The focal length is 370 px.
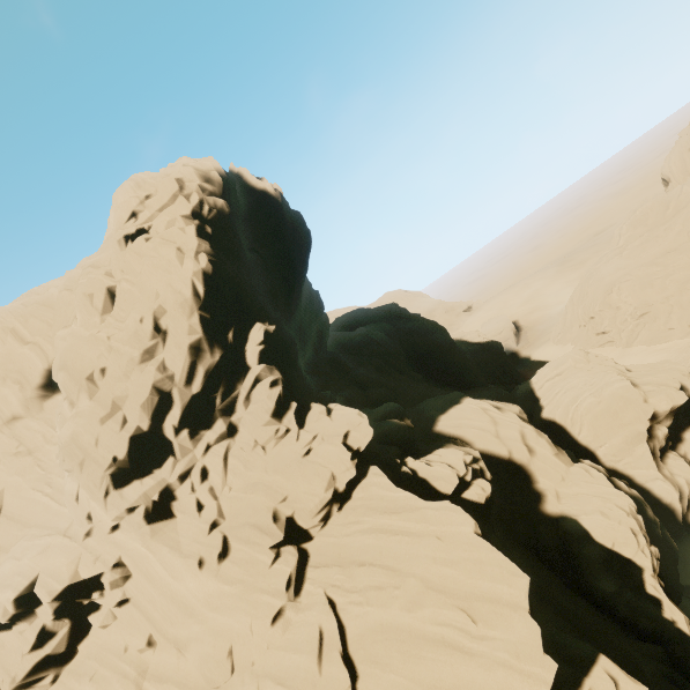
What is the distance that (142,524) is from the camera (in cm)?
1666

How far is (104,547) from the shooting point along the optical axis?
54.1ft

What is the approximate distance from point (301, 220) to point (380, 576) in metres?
22.3

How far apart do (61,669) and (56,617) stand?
2.68 m

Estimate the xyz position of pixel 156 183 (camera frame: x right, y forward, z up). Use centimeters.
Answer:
(-1035, 2041, 888)

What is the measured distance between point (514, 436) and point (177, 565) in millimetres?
20491

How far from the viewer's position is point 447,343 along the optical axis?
4757 cm

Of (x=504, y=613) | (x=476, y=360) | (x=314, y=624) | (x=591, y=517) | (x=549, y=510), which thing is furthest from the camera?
(x=476, y=360)

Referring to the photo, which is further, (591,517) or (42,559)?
(591,517)

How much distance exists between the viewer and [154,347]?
1719cm

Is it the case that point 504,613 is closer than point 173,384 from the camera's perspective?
Yes

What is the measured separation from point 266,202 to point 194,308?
450 inches

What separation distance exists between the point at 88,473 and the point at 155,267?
9845 millimetres

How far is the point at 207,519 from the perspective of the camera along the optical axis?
16.9 metres

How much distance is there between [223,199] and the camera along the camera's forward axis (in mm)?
21989

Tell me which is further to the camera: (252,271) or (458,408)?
(458,408)

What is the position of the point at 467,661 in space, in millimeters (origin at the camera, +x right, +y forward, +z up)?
(3758, 11268, -9726)

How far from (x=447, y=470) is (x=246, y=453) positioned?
10178mm

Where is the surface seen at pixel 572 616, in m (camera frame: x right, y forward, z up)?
(8.75, 14.10, -10.44)

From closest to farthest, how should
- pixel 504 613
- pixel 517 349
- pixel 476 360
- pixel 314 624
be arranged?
pixel 504 613
pixel 314 624
pixel 476 360
pixel 517 349

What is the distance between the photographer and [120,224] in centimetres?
1941

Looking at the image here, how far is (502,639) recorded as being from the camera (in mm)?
11230

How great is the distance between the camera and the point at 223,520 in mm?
17102
